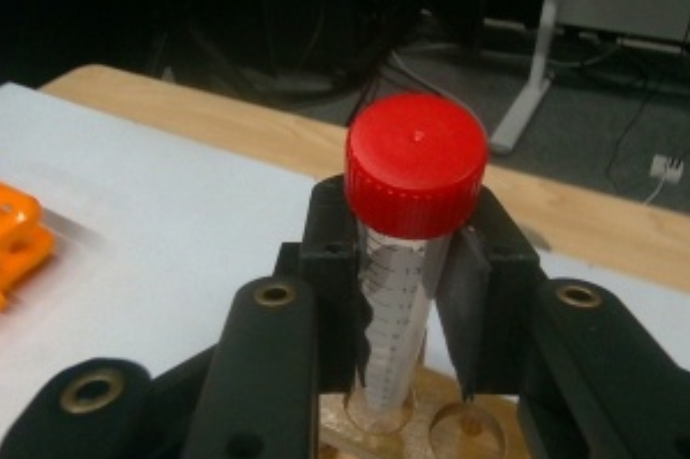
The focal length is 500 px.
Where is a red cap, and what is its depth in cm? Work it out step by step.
Pixel: (418, 139)
Edges: (416, 95), (416, 238)
Size in the image = 238 - 95 = 143 px
True size ~ 2.3 cm
Depth = focal length * true size / size in the image = 500 * 2.3 / 143 = 8.0 cm
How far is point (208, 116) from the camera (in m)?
0.506
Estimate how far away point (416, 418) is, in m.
0.158
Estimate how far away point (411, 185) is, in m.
0.070
